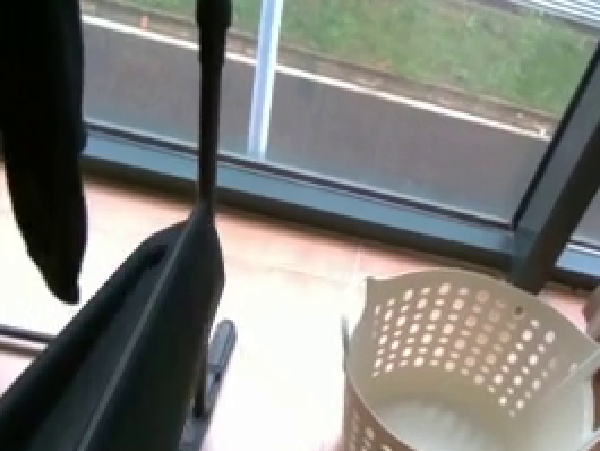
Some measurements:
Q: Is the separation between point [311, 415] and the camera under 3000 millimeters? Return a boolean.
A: true
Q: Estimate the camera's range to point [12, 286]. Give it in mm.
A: 1502 millimeters
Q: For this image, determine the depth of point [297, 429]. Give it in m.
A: 1.370 meters
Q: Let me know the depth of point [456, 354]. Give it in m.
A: 1.446 meters
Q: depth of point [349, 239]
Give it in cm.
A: 171.5 centimeters
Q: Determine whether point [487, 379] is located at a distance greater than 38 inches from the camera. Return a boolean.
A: true
